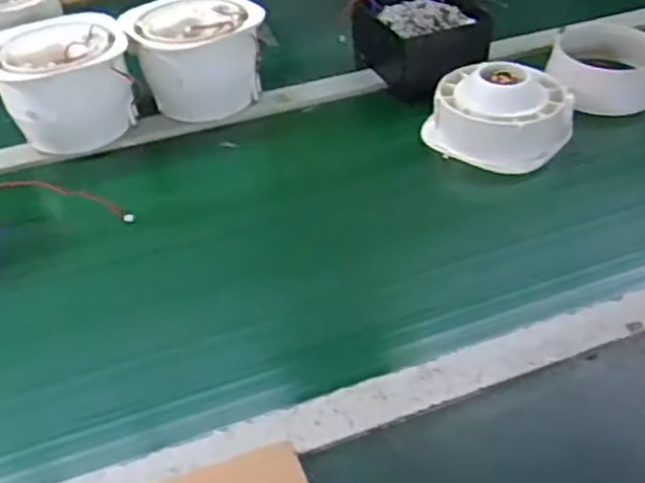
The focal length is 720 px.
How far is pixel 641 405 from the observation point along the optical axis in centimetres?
47.9

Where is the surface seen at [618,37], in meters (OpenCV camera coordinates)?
(0.334, -0.231, 0.802)

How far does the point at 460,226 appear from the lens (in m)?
0.67

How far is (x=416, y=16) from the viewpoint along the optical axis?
0.81 m

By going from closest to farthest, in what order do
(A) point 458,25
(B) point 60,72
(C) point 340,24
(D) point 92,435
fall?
(D) point 92,435 < (B) point 60,72 < (A) point 458,25 < (C) point 340,24

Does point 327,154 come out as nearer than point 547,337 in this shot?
No

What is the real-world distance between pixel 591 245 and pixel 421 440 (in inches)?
10.48

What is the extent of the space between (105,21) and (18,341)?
1.163 feet

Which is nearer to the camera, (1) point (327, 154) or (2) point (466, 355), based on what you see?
(2) point (466, 355)

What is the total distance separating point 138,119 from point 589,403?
553 millimetres

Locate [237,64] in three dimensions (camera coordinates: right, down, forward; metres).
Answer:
(-0.093, -0.194, 0.787)

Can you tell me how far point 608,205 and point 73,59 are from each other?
0.54 metres

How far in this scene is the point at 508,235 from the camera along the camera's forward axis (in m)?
0.66

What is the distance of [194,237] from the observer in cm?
67.9

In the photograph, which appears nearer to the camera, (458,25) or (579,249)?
(579,249)

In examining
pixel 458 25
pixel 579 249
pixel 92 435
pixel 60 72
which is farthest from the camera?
pixel 458 25

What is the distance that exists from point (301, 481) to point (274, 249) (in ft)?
0.88

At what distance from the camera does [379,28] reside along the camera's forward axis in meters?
0.82

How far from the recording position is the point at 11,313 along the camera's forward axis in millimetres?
624

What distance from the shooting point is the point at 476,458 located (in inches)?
17.94

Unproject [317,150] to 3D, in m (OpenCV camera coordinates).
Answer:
(-0.005, -0.098, 0.770)

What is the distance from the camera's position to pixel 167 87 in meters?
0.76

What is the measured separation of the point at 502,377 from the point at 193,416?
22.1 cm
